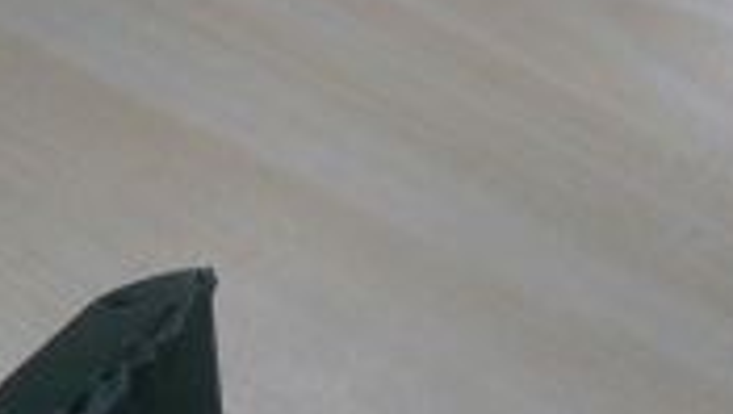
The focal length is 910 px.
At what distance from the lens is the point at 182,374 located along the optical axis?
86 millimetres

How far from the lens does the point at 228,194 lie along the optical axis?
160 mm

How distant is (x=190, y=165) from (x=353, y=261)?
35 millimetres

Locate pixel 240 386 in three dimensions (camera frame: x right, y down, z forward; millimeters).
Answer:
(-19, 28, 140)

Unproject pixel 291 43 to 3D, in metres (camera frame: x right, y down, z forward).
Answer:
(-0.014, -0.031, 0.178)

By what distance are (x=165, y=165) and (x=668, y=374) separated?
9.2 centimetres

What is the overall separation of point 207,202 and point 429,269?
0.040 metres

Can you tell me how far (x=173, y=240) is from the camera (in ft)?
0.511

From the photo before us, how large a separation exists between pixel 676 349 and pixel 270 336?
64mm

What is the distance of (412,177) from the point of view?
0.159m

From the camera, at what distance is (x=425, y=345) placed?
14.2cm

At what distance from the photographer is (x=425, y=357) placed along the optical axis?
0.462 ft

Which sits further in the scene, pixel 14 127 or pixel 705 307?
pixel 14 127

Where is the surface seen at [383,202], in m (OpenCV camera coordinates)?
(0.003, -0.001, 0.157)

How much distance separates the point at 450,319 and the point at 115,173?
65mm

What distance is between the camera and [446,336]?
142 mm

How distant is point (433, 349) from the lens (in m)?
0.141

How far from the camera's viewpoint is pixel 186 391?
0.286 feet

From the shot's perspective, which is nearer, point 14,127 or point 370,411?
point 370,411

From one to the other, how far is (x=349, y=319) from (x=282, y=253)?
0.017 meters
